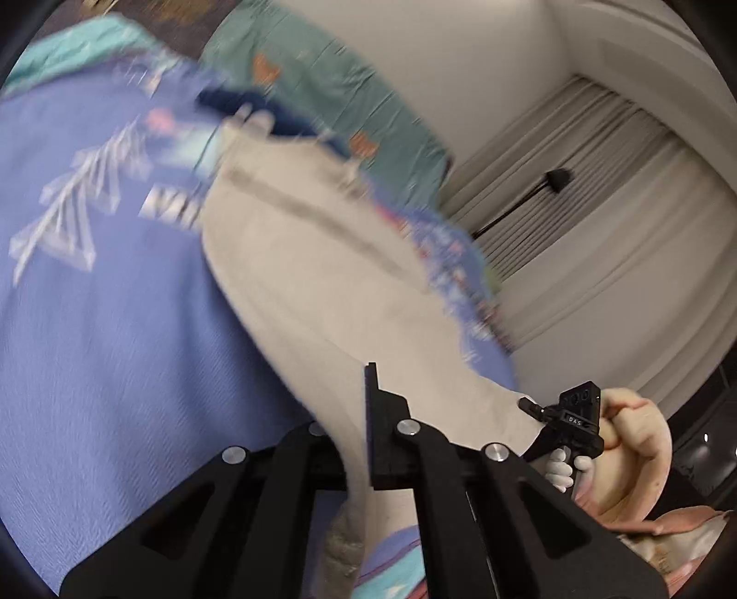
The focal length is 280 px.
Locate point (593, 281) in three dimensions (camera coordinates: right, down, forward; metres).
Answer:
(1.131, -0.091, 1.068)

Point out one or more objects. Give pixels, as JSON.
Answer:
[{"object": "blue printed bedspread", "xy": [92, 322]}, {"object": "small beige garment", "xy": [322, 258]}]

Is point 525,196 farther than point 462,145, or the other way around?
point 462,145

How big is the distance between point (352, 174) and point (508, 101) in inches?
67.72

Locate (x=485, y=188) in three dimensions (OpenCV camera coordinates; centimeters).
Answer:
(76.9, -71.5, 160.5)

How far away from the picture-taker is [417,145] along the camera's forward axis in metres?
1.323

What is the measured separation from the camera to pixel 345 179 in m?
0.507

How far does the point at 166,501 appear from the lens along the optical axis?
0.142 feet

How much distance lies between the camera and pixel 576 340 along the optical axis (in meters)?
1.066

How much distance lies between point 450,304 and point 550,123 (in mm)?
1746

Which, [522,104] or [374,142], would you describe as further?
[522,104]

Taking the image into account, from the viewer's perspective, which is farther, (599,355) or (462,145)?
(462,145)

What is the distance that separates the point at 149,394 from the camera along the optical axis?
0.105 metres

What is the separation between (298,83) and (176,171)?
0.986 metres

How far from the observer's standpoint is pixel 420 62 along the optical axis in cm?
107.2

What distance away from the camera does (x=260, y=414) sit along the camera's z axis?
0.148 m

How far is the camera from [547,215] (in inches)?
50.57

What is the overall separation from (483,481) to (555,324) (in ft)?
4.676
